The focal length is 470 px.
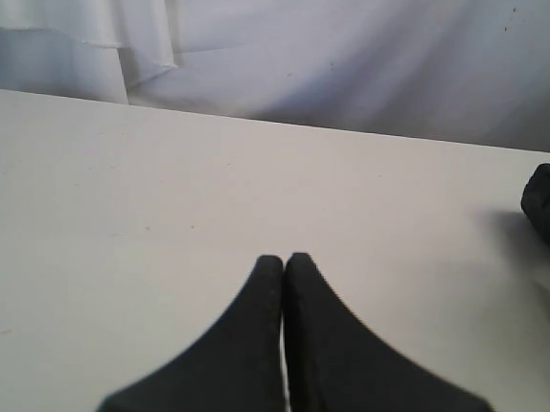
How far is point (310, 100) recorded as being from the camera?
0.850 metres

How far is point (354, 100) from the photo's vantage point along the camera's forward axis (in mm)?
851

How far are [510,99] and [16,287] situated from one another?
2.671ft

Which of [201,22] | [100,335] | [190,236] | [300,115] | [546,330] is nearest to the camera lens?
[100,335]

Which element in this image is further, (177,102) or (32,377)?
(177,102)

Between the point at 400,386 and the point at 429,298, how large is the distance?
1.206 feet

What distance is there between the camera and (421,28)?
2.582 ft

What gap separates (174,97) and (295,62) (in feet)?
0.782

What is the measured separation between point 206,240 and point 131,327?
116mm

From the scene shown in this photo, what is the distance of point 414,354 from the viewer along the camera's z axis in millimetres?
357

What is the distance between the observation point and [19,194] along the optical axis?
49.8 centimetres

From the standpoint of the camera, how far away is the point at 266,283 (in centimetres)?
9.9

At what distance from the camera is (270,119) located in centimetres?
87.4

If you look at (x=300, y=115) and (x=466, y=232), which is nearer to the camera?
(x=466, y=232)

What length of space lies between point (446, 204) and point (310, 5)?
435mm

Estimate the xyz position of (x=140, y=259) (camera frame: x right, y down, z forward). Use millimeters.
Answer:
(-119, 47, 424)

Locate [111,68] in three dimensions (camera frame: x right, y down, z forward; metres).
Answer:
(-0.280, -0.236, 0.806)

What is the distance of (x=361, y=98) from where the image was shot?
0.849 meters

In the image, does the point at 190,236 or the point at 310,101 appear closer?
the point at 190,236

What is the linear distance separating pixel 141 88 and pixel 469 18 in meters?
0.594

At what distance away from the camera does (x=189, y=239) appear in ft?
1.483

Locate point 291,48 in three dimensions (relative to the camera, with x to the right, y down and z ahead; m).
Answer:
(0.029, -0.275, 0.811)

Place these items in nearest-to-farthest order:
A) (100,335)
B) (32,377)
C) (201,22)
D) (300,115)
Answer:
(32,377) → (100,335) → (201,22) → (300,115)
